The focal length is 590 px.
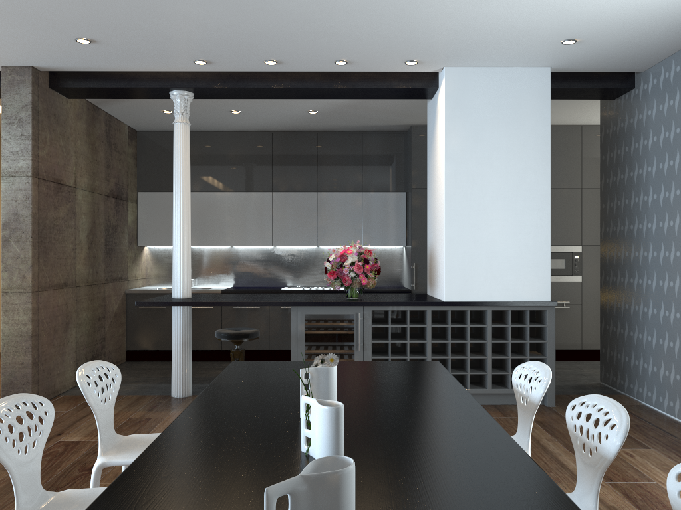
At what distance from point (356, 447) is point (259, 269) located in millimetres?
6449

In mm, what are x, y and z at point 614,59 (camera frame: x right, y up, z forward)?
(2311, 1650, 4969)

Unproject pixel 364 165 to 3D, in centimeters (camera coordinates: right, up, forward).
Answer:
(31, 120, 784)

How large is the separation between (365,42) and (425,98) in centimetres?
142

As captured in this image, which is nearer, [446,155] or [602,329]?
[446,155]

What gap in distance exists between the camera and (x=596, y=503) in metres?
2.01

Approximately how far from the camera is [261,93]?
222 inches

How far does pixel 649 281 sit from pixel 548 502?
4.37m

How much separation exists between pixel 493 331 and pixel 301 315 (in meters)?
1.81

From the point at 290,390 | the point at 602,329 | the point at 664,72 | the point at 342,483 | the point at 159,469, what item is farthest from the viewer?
the point at 602,329

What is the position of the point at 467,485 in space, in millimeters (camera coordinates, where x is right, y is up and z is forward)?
(338, -615, 1574)

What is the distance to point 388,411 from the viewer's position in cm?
231

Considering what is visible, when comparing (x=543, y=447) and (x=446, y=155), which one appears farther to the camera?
(x=446, y=155)

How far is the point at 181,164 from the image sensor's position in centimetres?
557

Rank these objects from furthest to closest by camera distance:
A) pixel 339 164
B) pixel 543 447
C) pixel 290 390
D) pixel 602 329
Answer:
pixel 339 164 > pixel 602 329 > pixel 543 447 > pixel 290 390

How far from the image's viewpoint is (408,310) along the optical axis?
17.1 feet

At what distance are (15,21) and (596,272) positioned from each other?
6.69m

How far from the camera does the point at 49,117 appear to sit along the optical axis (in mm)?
5452

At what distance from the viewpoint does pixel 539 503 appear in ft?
4.78

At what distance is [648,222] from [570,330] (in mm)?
2541

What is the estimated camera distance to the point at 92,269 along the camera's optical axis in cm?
641

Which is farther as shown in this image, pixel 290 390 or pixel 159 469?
pixel 290 390

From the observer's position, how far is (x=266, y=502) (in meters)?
1.13
